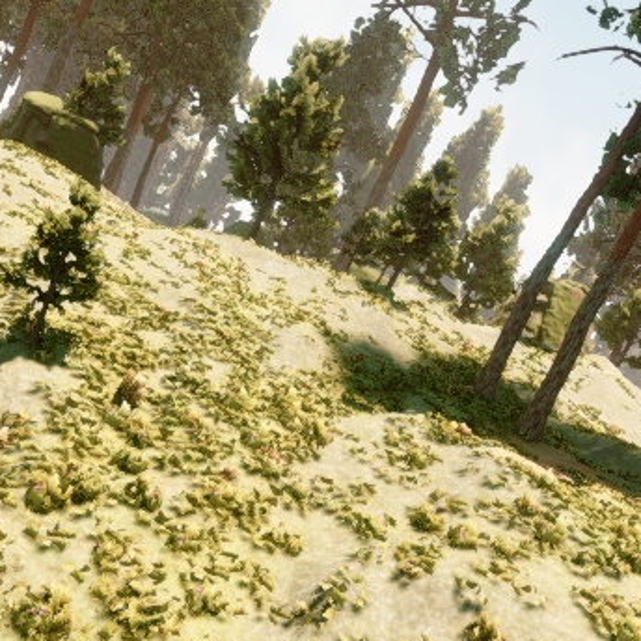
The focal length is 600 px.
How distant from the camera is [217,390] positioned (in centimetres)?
1454

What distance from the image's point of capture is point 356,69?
69.4 m

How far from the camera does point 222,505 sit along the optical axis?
10.7m

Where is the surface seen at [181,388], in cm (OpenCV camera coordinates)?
(-329, 172, 1430)

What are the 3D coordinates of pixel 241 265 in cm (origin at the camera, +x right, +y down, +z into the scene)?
(-309, -194, 2464)

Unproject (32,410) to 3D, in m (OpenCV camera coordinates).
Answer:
(-5.59, 1.84, 11.69)

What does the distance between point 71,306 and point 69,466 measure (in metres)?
7.35

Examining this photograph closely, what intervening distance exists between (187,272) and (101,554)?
43.8 feet

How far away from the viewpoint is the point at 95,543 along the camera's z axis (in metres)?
9.15

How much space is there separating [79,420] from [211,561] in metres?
4.18

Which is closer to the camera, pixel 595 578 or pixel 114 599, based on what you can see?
pixel 114 599

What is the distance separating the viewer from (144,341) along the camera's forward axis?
619 inches

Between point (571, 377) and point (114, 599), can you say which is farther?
point (571, 377)

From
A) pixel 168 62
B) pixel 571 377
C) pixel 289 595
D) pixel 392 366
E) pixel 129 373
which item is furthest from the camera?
pixel 168 62

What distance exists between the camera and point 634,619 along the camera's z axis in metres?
8.37

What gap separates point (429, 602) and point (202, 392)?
7.52 metres

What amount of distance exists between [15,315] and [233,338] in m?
5.47

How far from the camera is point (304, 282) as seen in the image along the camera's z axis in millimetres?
24633

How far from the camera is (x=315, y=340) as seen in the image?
19462 millimetres

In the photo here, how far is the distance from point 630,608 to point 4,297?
1650 cm

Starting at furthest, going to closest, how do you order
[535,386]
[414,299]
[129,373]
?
[414,299], [535,386], [129,373]

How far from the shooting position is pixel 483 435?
15.6 meters

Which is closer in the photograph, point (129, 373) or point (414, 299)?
point (129, 373)
